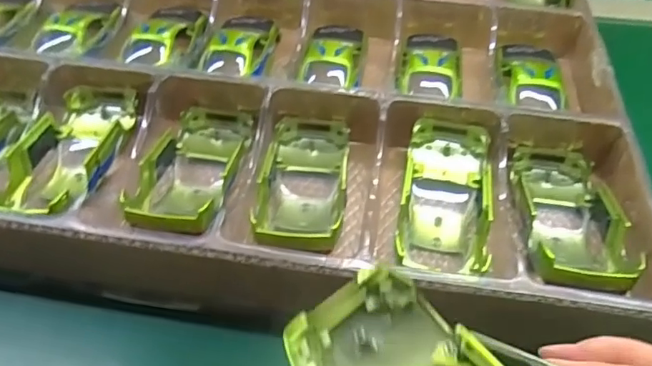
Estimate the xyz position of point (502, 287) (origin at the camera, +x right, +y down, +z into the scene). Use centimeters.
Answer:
(8.8, 5.2, 27.4)

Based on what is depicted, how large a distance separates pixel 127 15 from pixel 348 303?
1.264ft

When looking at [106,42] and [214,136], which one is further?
[106,42]

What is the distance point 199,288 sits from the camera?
308 millimetres

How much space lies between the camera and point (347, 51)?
0.44m

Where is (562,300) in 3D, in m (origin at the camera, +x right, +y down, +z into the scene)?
(0.116, 0.058, 0.270)

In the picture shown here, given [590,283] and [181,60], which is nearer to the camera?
[590,283]

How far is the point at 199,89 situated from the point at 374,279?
0.839ft

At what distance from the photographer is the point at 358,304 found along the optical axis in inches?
8.22

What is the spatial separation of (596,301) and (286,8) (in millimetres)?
359

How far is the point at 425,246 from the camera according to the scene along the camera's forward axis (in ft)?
1.12

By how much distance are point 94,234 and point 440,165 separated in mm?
223

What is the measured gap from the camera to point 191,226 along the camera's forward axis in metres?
0.30

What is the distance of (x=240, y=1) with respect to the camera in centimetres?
50.8

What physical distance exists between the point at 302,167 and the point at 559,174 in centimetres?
18.1

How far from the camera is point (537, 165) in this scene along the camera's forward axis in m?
0.39

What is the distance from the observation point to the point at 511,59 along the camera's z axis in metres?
0.45

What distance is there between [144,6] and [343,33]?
7.27 inches

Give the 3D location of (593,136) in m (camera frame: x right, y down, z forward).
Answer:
(0.185, -0.032, 0.379)

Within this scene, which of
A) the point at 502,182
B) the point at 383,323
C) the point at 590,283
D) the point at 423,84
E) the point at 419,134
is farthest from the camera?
the point at 423,84

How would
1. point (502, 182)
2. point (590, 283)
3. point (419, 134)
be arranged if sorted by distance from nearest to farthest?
point (590, 283) → point (502, 182) → point (419, 134)

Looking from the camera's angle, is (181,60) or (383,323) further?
(181,60)

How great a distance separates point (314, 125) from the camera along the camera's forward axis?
15.84 inches
